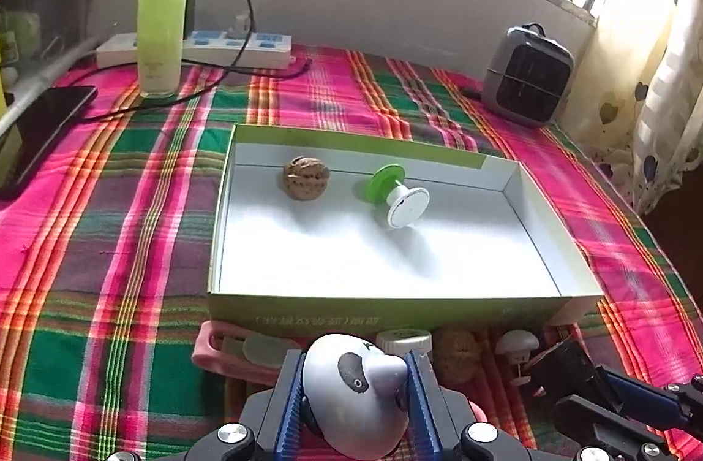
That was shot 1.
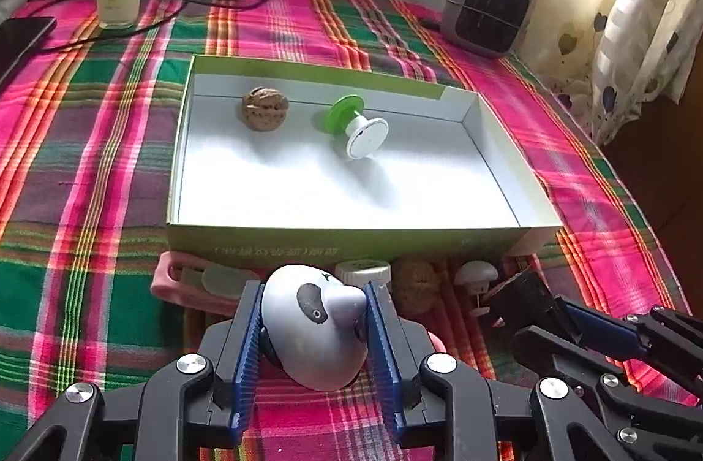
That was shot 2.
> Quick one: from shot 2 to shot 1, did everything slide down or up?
Down
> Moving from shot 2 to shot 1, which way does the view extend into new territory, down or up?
Up
